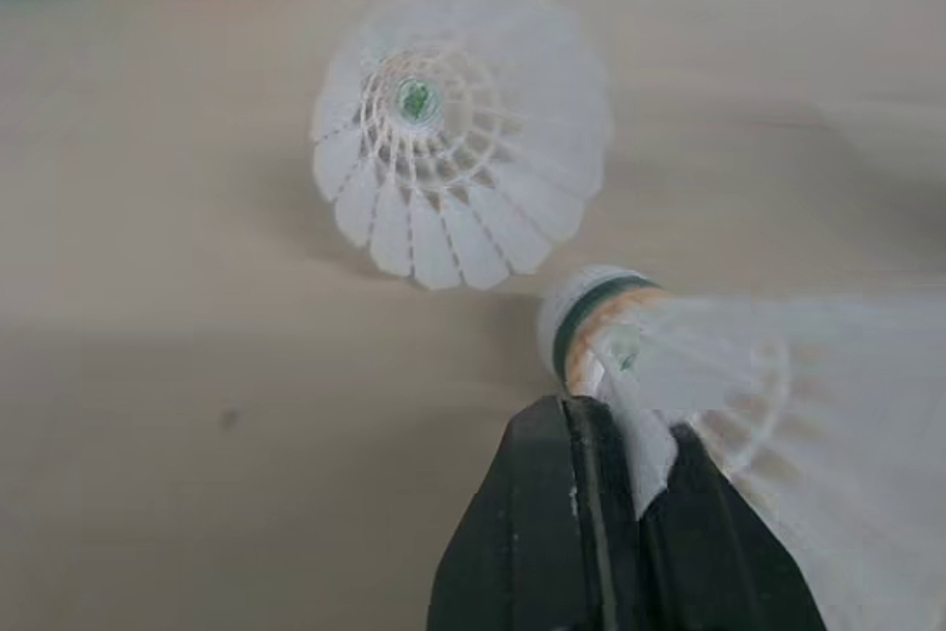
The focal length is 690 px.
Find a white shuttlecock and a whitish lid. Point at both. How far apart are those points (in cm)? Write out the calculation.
White shuttlecock: pixel (464, 126), depth ≈ 17.0 cm
Whitish lid: pixel (565, 309), depth ≈ 13.4 cm
Offset in the image plane ≈ 5.3 cm
Depth offset = 17.0 - 13.4 = 3.6 cm
Total distance = √(offset in the image plane² + depth offset²) = √(5.3² + 3.6²) = 6.4 cm
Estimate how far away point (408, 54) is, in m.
0.169
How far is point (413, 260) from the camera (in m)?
0.155
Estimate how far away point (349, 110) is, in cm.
16.4
